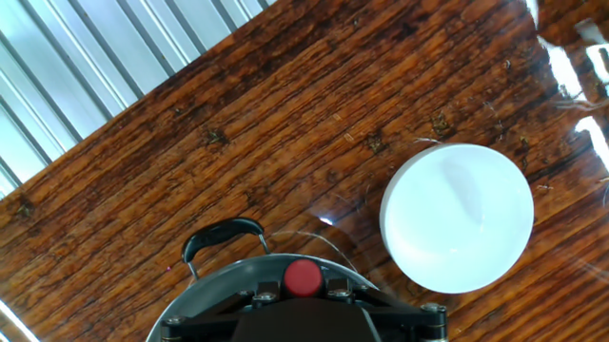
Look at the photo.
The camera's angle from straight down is 11°.
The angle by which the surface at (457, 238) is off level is 11°.
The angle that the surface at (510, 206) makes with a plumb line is 32°.
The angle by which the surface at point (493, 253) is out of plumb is 28°.
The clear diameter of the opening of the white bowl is 14.2 cm.
